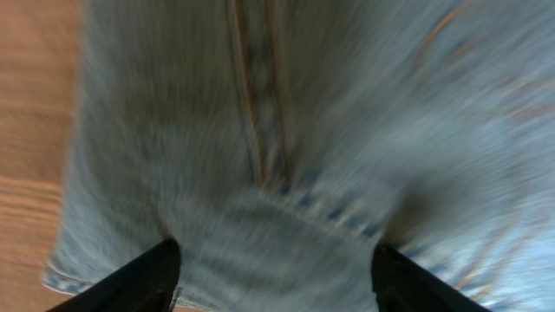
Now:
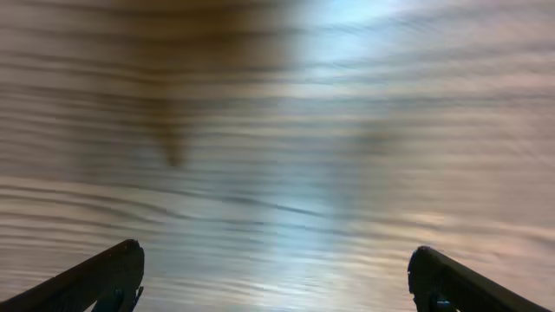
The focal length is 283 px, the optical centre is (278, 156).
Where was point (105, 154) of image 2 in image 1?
[47, 161]
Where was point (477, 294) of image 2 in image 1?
on the gripper
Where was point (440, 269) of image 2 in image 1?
on the gripper
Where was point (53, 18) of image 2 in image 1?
out of view
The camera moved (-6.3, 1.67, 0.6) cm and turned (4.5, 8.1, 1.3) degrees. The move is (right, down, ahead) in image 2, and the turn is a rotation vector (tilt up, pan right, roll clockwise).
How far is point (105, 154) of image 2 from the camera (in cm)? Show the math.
Same point in image 1: (47, 161)
Lens distortion: small
Corrected for the turn = (47, 161) rotated by (-4.5, -8.1, -1.3) degrees = (-30, 192)
Disparity in x = -30 − 105 = -135 px
Pixels from centre = -30 − 278 = -308 px
Depth = (focal length × move right − pixels from centre × move ahead) ÷ disparity = (283 × (-6.3) − (-308) × 0.6) ÷ (-135) = (-1782.9 − (-184.8)) ÷ (-135) = -1598.1 ÷ (-135) = 11.8 cm
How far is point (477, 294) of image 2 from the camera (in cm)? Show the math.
Same point in image 1: it moves with the camera, so can't triangulate
Depth ≈ 6.5 cm
